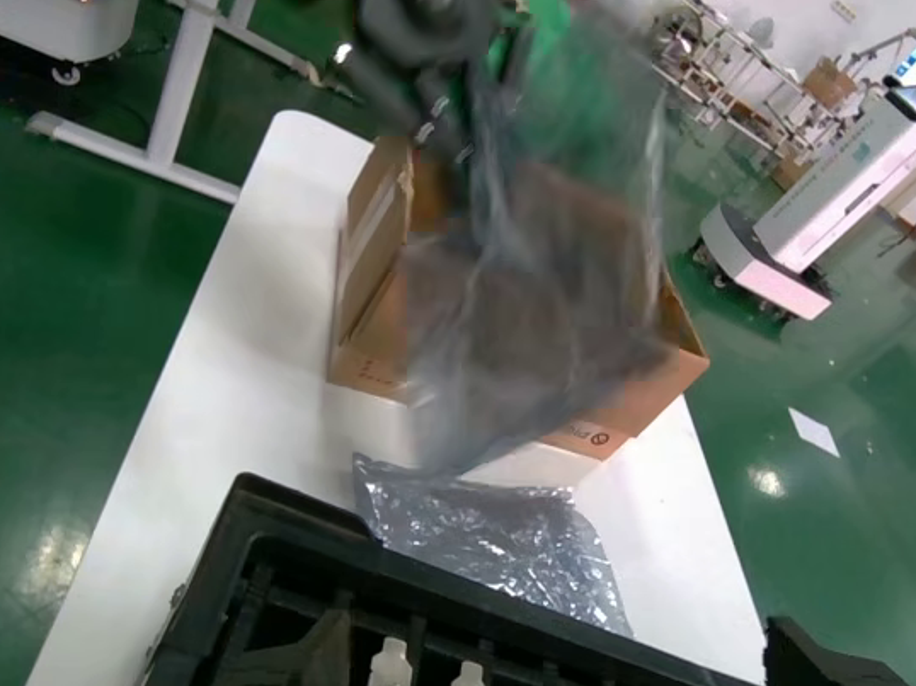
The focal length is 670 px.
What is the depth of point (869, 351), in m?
4.17
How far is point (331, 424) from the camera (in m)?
0.55
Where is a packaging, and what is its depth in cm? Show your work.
Position in the image: (831, 85)
Edge pixels: (813, 70), (846, 99)
Size in the image = √((846 − 813)² + (99 − 70)²) = 44 px
Real size ≈ 37.8 cm
Distance from the camera = focal length × real size ÷ size in the image = 670 × 37.8 ÷ 44 = 575.6 cm
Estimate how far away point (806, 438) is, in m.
2.82
